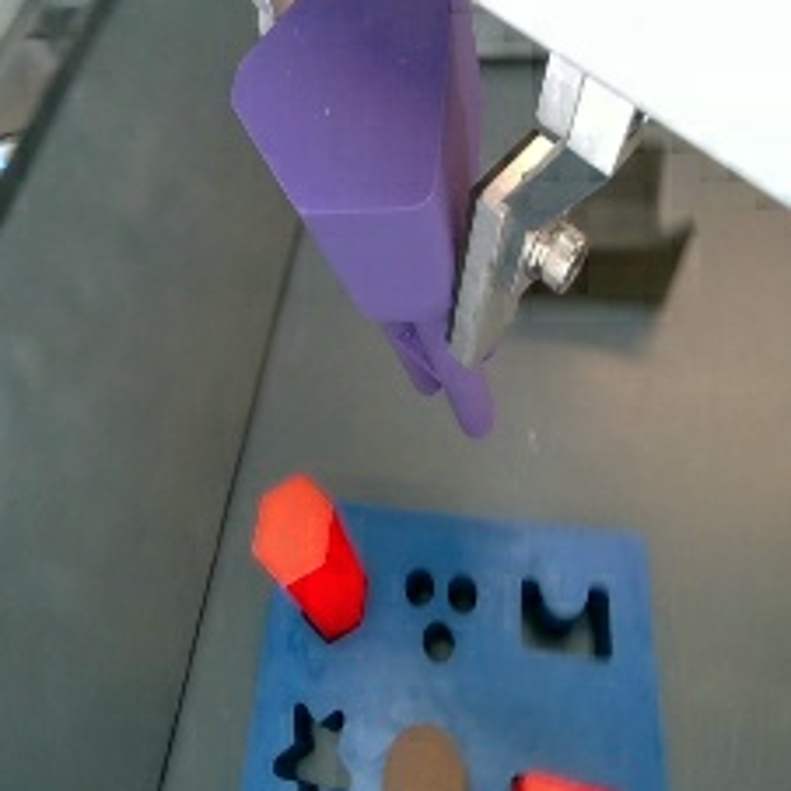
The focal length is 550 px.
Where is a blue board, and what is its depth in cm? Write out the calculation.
Location: (519, 691)
Endpoints: (264, 651), (652, 651)
Apparent size = 652 - 264 = 388 px
Real size ≈ 22.9 cm
Depth = focal length × real size / apparent size = 550 × 22.9 / 388 = 32.5 cm
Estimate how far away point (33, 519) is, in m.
0.349
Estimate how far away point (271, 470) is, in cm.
44.7
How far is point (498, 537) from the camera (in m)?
0.346
